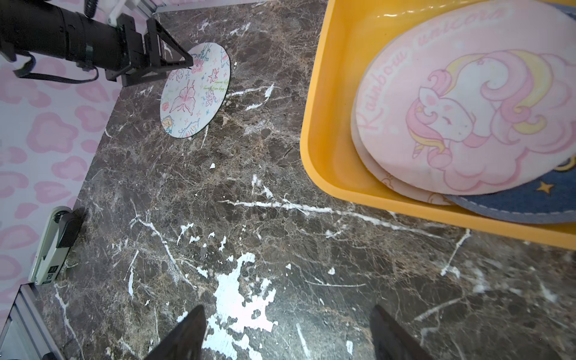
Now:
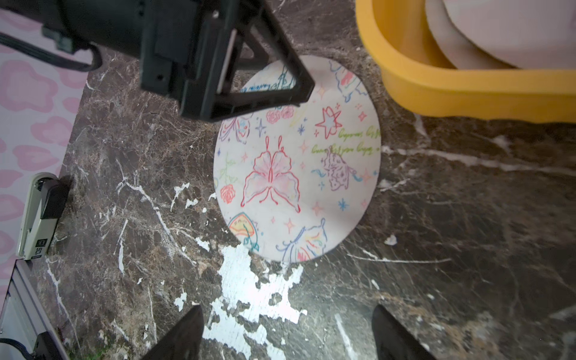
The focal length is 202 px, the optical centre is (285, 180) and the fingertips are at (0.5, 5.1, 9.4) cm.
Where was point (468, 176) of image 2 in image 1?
[374, 231]
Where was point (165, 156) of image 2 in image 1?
[174, 200]
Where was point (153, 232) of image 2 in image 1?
[161, 262]
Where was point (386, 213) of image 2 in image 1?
[329, 253]
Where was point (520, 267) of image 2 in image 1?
[400, 289]
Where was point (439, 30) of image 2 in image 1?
[356, 143]
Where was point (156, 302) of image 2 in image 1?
[161, 320]
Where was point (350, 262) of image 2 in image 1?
[307, 286]
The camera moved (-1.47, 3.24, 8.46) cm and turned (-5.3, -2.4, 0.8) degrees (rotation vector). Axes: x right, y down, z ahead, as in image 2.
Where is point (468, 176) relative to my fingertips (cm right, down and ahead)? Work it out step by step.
Same point in image 1: (374, 231)
Lens distortion: small
With the camera's turn undone = (374, 231) rotated by (5.3, 2.4, -0.8) degrees = (383, 211)
Shift in x = 383 - 468 = -85 px
Pixels from centre = 383 - 285 = 98 px
Depth = (focal length * move right - pixels from centre * move ahead) / shift = (202 * (-1.47) - 98 * 8.46) / (-85) = (-296.94 - 829.08) / (-85) = -1126.02 / (-85) = 13.2 cm
Right of the camera = (x - centre x) * depth / focal length = (468 - 285) * 13.2 / 202 = 12.0 cm
Down from the camera = (y - centre y) * depth / focal length = (176 - 180) * 13.2 / 202 = -0.3 cm
From the fingertips = (right, down, depth) - fingertips = (12.0, -0.3, 13.2) - (0.5, 5.1, 9.4) = (11.5, -5.4, 3.8) cm
Between the fingers? no
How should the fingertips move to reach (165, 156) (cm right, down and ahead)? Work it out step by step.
Same point in image 1: (174, 200)
Lens distortion: small, but non-square pixels can throw off triangulation
Depth ≈ 27.0 cm
Right of the camera ≈ -16.0 cm
Down from the camera ≈ -3.0 cm
From the fingertips = (right, down, depth) - fingertips = (-16.0, -3.0, 27.0) - (0.5, 5.1, 9.4) = (-16.5, -8.1, 17.6) cm
Between the fingers? no
